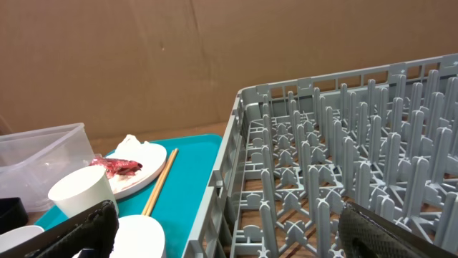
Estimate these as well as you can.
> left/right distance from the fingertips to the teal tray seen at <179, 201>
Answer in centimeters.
Just about 8 cm left.
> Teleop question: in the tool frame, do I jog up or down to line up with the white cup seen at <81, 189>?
In the gripper's frame, pointing straight at the white cup seen at <81, 189> requires the gripper to move down.
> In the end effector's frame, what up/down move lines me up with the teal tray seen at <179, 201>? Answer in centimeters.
For the arm to point straight at the teal tray seen at <179, 201>, its up/down shift in the gripper's own frame is 20 cm down.
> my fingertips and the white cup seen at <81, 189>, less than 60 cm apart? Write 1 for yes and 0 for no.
1
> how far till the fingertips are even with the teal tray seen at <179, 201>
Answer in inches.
The teal tray seen at <179, 201> is 9 in ahead.
